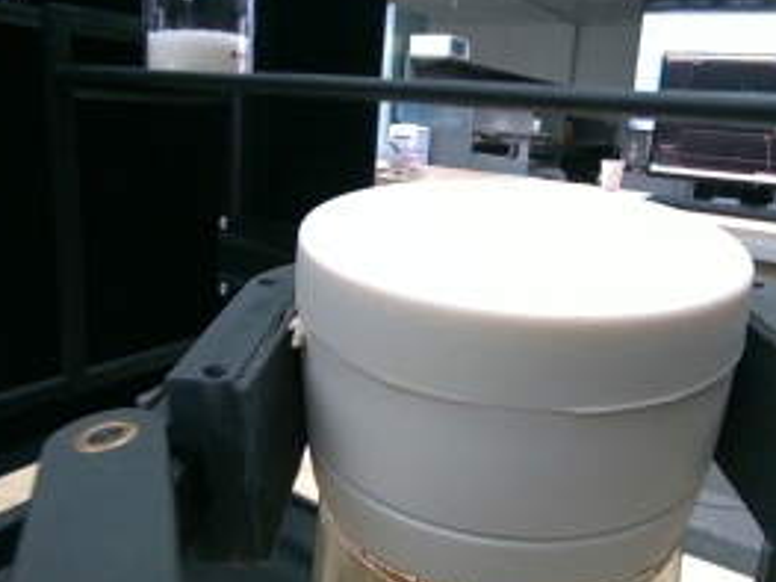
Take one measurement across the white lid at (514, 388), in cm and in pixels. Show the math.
Actual span ~ 5.0 cm
Edges: (308, 388), (727, 388)
Span in pixels = 727 - 308 = 419 px
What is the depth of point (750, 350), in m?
0.084
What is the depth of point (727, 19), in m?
4.227
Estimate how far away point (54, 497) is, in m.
0.060
